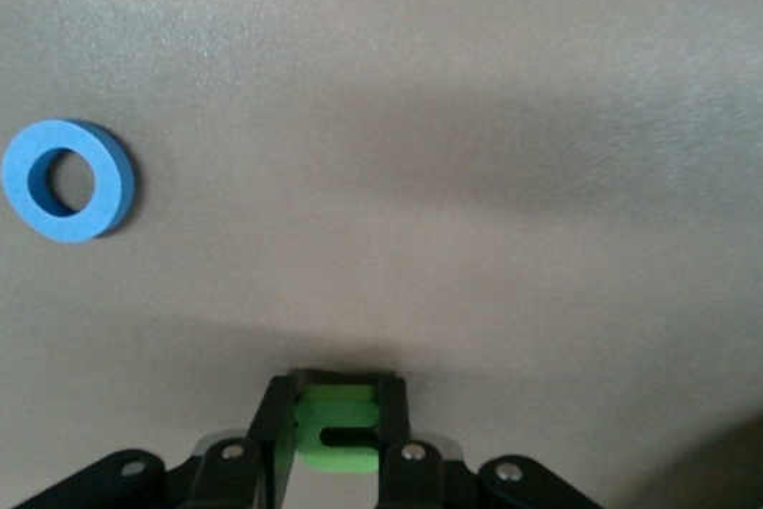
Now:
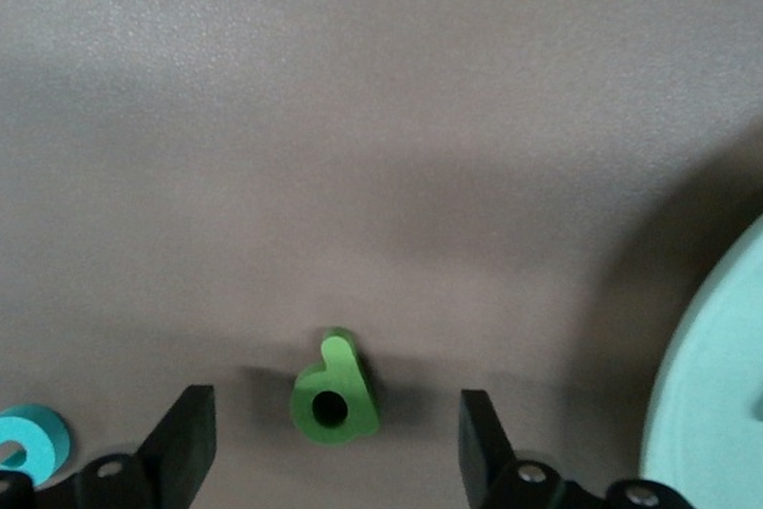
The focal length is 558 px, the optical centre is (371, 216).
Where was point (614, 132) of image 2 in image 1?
[595, 433]
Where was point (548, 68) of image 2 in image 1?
[531, 379]
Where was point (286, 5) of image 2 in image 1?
[277, 323]
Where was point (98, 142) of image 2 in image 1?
[108, 434]
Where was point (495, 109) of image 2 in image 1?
[480, 413]
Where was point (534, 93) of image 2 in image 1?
[517, 400]
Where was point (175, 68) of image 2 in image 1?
[176, 374]
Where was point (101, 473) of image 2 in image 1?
on the gripper
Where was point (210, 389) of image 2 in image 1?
on the gripper
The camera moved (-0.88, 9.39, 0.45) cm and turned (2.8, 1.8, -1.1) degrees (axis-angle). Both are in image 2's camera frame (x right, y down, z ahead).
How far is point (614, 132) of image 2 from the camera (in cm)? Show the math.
In image 1: (595, 433)
Lens distortion: small
Corrected for the turn = (595, 433) rotated by (-2.8, -1.8, 1.1) degrees = (575, 466)
Disparity in y = 466 − 132 = 334 px
Pixels from centre = 466 − 216 = 250 px
Depth = (focal length × move down − pixels from centre × move ahead) ÷ disparity = (558 × 9.39 − 250 × 0.45) ÷ 334 = (5239.62 − 112.5) ÷ 334 = 5127.12 ÷ 334 = 15.4 cm
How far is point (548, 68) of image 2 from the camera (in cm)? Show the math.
In image 1: (531, 379)
Lens distortion: small
Corrected for the turn = (531, 379) rotated by (-2.8, -1.8, 1.1) degrees = (511, 410)
Disparity in y = 410 − 68 = 342 px
Pixels from centre = 410 − 216 = 194 px
Depth = (focal length × move down − pixels from centre × move ahead) ÷ disparity = (558 × 9.39 − 194 × 0.45) ÷ 342 = (5239.62 − 87.3) ÷ 342 = 5152.32 ÷ 342 = 15.1 cm
